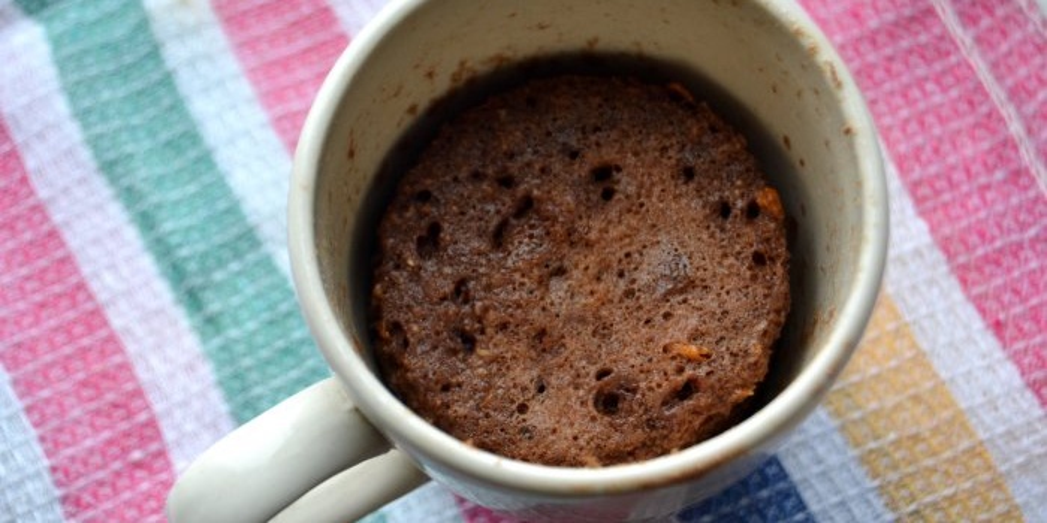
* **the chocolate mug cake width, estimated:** 7.0 cm
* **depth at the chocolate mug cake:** 30.8 cm
